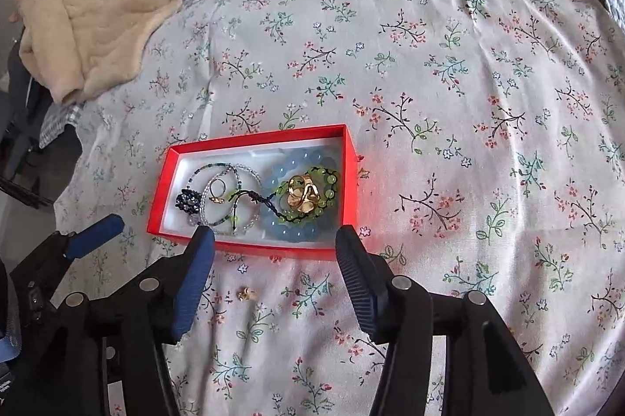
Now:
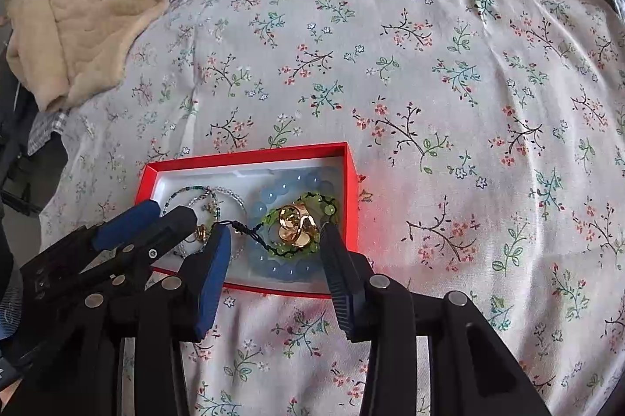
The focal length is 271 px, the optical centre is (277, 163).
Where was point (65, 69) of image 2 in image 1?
[80, 64]
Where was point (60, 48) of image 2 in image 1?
[74, 44]
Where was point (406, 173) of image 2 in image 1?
[399, 153]
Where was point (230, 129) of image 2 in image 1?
[244, 117]
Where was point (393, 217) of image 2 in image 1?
[387, 191]
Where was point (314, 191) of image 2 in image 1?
[319, 165]
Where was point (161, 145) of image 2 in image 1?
[180, 132]
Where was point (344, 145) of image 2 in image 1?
[344, 126]
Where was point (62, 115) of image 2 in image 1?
[76, 108]
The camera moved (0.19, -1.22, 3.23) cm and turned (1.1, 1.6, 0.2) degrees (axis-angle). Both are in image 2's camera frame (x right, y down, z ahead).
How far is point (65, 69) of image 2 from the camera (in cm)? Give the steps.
Match in image 1: (80, 64)
Lens distortion: too large to triangulate
Estimated depth: about 54.6 cm
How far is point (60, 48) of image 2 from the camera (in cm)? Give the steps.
Match in image 1: (74, 44)
Lens distortion: too large to triangulate
Estimated depth: about 53.2 cm
